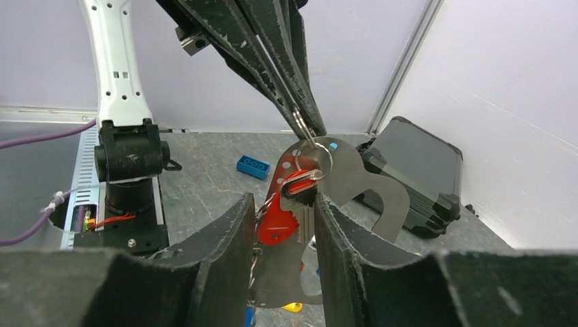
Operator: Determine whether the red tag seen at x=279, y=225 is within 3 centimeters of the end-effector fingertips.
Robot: Yes.
